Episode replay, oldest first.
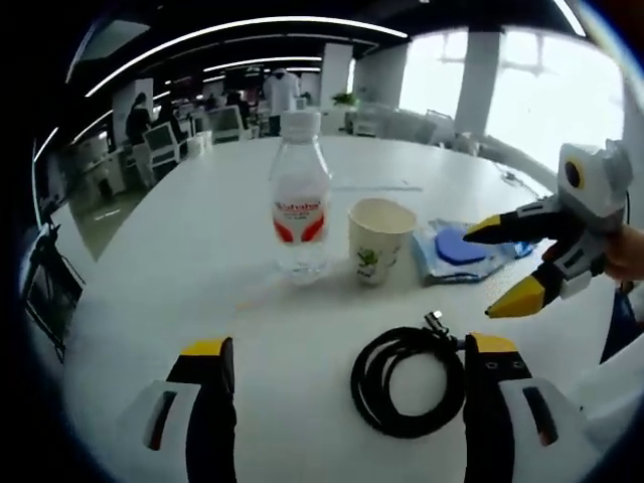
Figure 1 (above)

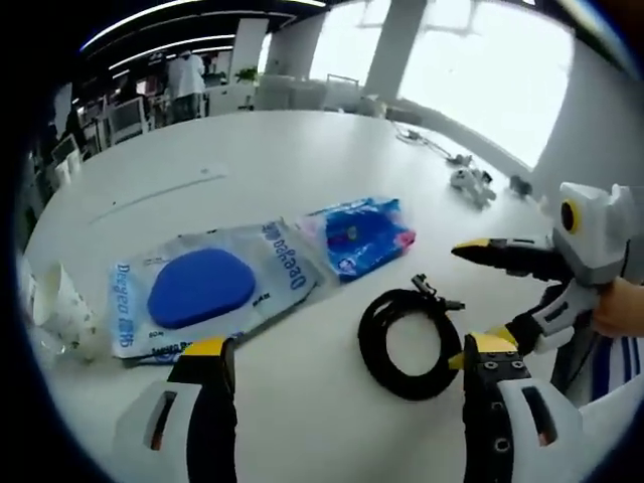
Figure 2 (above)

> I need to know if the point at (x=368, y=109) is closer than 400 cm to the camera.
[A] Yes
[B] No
[A]
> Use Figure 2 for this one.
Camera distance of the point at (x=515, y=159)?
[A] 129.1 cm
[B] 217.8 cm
[A]
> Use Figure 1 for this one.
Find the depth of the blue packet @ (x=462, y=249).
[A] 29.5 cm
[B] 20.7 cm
[A]
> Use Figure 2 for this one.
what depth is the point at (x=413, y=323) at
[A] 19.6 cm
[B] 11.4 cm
[A]
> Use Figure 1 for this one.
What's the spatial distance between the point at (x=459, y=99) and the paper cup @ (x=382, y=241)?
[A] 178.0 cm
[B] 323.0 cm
[B]
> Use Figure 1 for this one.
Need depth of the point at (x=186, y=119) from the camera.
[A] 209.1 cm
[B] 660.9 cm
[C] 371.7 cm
[A]
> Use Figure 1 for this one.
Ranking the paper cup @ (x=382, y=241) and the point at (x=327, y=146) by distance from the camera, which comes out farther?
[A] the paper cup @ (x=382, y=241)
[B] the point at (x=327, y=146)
[B]
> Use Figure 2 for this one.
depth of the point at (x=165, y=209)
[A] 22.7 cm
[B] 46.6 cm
[A]
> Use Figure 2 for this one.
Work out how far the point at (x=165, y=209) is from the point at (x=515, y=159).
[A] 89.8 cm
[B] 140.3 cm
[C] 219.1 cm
[C]
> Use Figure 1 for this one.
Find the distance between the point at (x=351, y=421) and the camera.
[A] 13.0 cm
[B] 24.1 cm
[A]
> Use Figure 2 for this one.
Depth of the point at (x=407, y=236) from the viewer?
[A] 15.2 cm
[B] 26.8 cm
[B]
